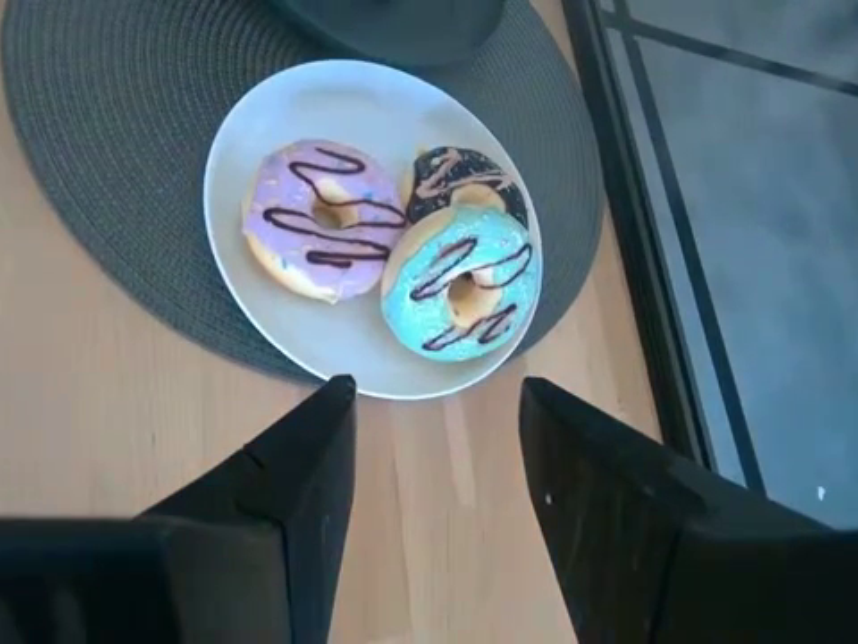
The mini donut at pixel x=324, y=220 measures 7.3 centimetres across.
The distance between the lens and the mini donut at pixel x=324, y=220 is 28.8 centimetres.
